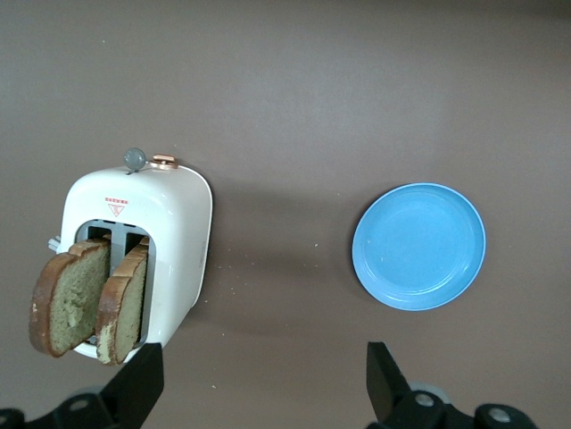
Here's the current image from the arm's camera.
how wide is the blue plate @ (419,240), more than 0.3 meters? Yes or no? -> No
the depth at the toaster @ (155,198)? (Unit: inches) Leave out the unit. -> 14.2
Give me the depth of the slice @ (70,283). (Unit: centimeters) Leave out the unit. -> 32.7
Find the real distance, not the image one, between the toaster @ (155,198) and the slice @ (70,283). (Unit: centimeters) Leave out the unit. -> 11.3
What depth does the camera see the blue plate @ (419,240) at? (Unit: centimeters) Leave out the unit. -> 52.9
